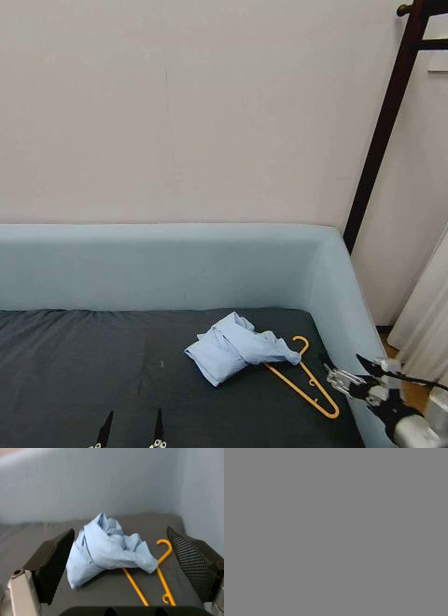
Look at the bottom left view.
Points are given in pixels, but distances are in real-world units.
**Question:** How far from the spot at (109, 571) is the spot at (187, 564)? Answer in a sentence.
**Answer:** Measured point to point, the spot at (187, 564) and the spot at (109, 571) are 37.7cm apart.

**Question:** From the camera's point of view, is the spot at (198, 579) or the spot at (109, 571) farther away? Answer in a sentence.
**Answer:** From the camera's viewpoint, the farther of the spot at (109, 571) and the spot at (198, 579) is the spot at (109, 571).

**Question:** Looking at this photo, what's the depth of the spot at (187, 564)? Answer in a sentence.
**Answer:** Seen from the camera, the spot at (187, 564) lies at a depth of 9.1cm.

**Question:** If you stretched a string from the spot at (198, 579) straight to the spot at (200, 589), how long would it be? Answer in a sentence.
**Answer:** A straight line from the spot at (198, 579) to the spot at (200, 589) would be 0.5cm long.

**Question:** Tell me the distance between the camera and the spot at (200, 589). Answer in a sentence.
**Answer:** The spot at (200, 589) sits 7.9cm from the camera.

